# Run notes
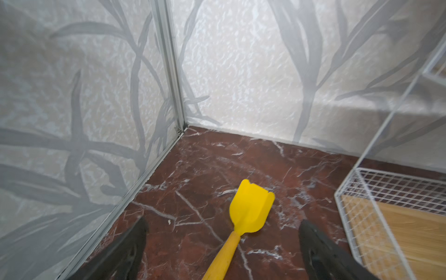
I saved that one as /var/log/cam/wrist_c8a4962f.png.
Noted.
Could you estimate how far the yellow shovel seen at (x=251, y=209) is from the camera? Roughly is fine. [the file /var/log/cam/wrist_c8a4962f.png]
It's 30 centimeters away.
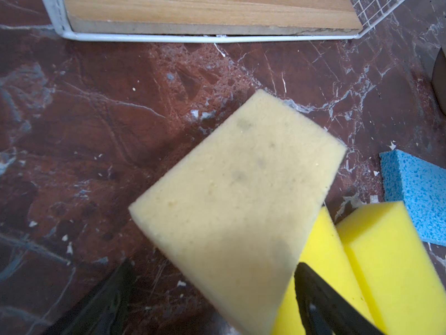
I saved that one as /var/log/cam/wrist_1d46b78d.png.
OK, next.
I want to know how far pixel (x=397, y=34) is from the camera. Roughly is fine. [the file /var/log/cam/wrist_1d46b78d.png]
29 centimeters, roughly.
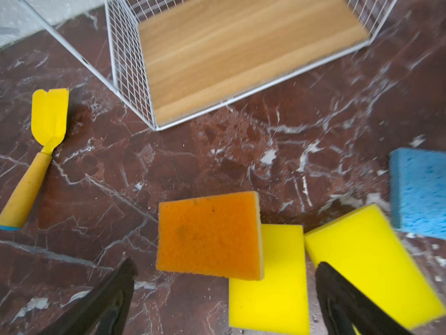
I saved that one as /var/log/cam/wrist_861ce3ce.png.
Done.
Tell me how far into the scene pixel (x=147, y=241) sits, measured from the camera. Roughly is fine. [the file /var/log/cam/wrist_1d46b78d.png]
10 centimeters or so.
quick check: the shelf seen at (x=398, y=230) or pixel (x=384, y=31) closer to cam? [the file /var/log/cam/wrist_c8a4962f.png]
Should be the shelf seen at (x=398, y=230).
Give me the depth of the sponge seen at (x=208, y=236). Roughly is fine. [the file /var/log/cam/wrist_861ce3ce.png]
The camera is 18 centimeters from the sponge seen at (x=208, y=236).
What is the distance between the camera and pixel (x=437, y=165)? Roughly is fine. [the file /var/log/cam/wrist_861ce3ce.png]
The camera is 18 centimeters from pixel (x=437, y=165).
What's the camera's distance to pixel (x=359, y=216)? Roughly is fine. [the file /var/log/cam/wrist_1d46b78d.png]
Somewhere near 16 centimeters.
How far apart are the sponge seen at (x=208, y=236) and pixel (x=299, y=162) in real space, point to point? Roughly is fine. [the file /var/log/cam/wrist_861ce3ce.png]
Looks like 13 centimeters.
